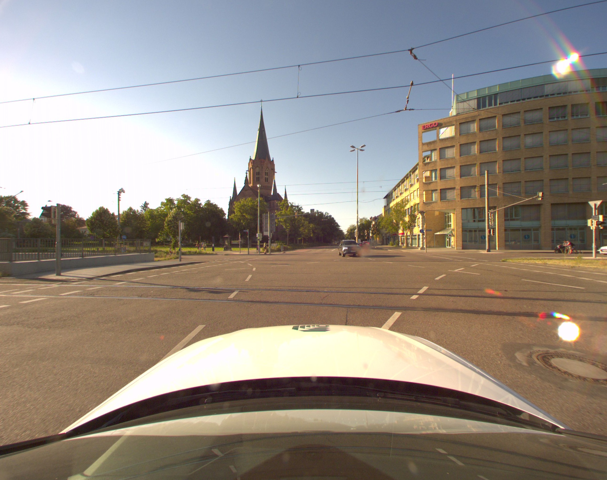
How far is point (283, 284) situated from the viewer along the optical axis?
7.94 m

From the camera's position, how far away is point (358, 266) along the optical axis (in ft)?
43.2

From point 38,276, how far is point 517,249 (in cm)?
5036

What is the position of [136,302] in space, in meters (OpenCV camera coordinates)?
(-4.50, 1.66, 5.97)

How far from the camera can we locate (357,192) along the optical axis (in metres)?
31.6

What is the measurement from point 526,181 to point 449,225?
611 inches

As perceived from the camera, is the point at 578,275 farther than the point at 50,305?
Yes

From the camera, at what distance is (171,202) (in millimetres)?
74122

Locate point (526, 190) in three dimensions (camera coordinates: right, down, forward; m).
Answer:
(32.87, -7.17, 34.15)

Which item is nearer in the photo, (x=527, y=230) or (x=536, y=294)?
(x=536, y=294)

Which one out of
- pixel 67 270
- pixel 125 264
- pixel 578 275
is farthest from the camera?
pixel 125 264

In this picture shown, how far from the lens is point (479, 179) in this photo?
36.3 metres

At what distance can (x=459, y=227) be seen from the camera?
3752 cm

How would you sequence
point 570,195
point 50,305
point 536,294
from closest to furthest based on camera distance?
point 50,305
point 536,294
point 570,195

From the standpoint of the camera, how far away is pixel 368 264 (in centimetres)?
1456

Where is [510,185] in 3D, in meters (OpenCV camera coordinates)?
(31.15, -8.07, 34.94)

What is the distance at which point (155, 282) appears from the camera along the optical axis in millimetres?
8807

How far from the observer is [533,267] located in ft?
38.9

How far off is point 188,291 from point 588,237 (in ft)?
167

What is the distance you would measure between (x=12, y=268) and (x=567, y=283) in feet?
75.0

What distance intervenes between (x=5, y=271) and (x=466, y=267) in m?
23.1

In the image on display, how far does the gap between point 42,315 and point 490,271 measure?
595 inches

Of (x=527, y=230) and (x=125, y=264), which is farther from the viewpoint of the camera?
(x=527, y=230)
